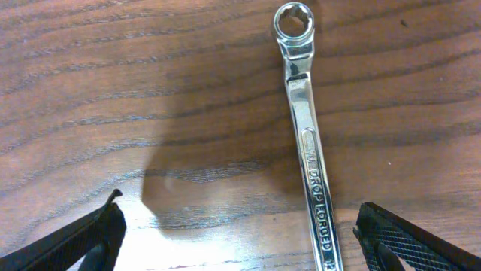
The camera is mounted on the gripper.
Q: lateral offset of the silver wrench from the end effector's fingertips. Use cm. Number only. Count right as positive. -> 2.3
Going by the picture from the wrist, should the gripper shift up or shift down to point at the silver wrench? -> up
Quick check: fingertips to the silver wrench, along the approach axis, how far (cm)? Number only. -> 3.1
